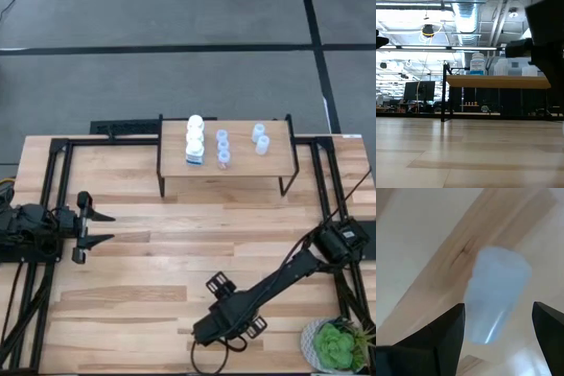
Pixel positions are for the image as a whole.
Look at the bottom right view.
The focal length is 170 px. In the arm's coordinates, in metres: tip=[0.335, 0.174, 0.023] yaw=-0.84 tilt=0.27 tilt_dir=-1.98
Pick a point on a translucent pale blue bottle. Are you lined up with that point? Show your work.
Translucent pale blue bottle: pixel (495, 295)
Going straight down, the gripper lands at: (493, 289)
Gap right in the picture ≈ 0.002 m
Gap up in the picture ≈ -0.006 m
Picture right, in the arm's axes = (cos(yaw), sin(yaw)) = (cos(-0.84), sin(-0.84)) = (0.667, -0.745)
Picture up, in the arm's axes = (-sin(yaw), cos(yaw)) = (0.745, 0.667)
Move = gap right × picture right + gap up × picture up = 0.002 × (0.667, -0.745) + (-0.006) × (0.745, 0.667) = (-0.003, -0.005) m
Goal = tip + move = (0.335, 0.174) + (-0.003, -0.005) = (0.332, 0.169) m
Length of the move = √((-0.003)² + (-0.005)²) = 0.006 m
Lined up (within 0.02 m)? 0.006 < 0.02, so yes
